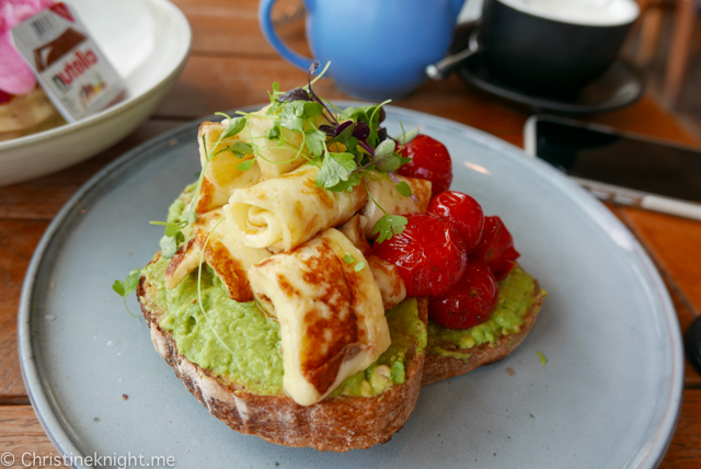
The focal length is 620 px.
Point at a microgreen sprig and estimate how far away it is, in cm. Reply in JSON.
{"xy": [127, 287], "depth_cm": 25.5}
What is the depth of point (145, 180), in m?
0.320
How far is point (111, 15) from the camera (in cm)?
40.4
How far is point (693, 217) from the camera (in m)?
0.349
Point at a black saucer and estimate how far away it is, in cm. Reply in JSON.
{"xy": [583, 102], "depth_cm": 43.1}
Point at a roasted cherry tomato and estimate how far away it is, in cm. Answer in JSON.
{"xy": [426, 254], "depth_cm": 23.5}
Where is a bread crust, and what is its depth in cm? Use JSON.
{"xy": [282, 409], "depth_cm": 21.4}
